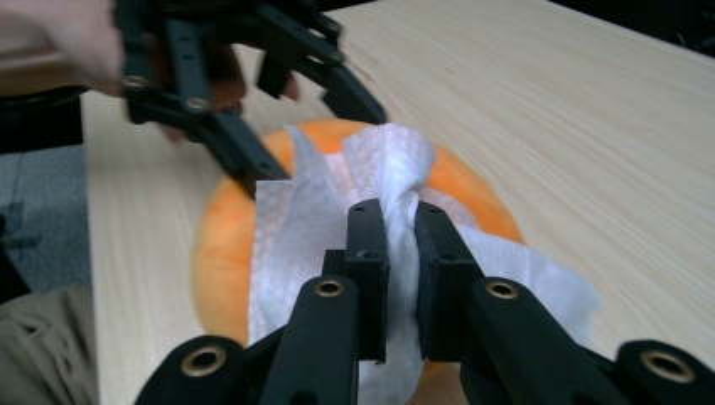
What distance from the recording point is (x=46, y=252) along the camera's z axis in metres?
1.045

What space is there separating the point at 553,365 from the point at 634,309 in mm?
192

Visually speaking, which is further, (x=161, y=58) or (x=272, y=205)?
(x=161, y=58)

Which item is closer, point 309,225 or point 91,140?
point 309,225

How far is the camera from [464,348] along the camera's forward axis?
7.3cm

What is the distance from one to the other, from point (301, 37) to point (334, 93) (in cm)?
3.1

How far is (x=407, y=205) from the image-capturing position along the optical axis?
9.8 cm

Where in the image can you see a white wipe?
(371,194)

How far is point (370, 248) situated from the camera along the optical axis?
0.246 feet

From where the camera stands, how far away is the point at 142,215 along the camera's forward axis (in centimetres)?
24.9

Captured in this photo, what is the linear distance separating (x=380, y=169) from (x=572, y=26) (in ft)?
1.590

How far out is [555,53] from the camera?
0.407 m

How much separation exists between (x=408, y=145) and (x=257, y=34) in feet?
0.364

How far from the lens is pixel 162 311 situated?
19.9 centimetres

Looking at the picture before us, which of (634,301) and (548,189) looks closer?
(634,301)

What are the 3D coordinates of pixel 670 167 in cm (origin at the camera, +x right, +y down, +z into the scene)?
(23.3, -2.5, 27.1)

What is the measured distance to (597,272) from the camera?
0.210 meters

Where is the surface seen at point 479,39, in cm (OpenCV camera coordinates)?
(14.7, -19.4, 43.7)
